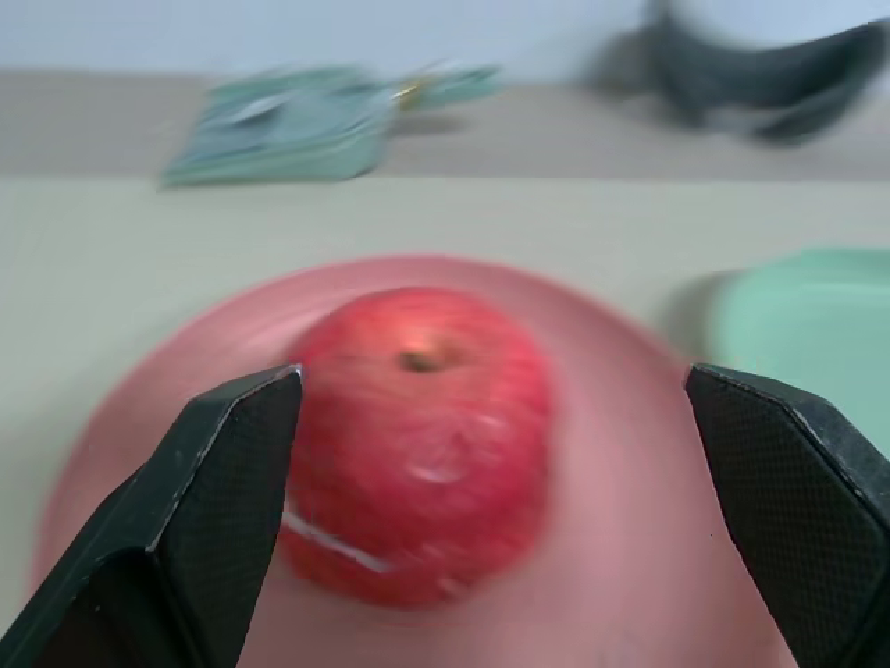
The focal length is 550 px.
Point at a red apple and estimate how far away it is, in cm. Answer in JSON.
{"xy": [416, 439], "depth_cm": 11.3}
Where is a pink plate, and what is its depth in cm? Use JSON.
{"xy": [155, 390], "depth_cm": 18.0}
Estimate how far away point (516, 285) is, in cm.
22.6
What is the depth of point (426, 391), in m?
0.120
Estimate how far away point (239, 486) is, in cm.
7.3
